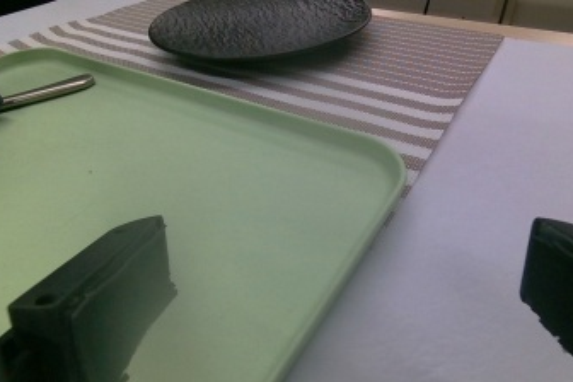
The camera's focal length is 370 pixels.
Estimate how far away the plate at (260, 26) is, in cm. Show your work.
True span ≈ 18.7 cm
Opposite edges: (149, 30), (357, 30)
Span in the image = 357 - 149 = 208 px
Depth = focal length · true span / span in the image = 370 · 18.7 / 208 = 33.3 cm
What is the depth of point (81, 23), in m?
0.424
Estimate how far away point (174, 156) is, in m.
0.220
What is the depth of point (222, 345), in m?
0.135
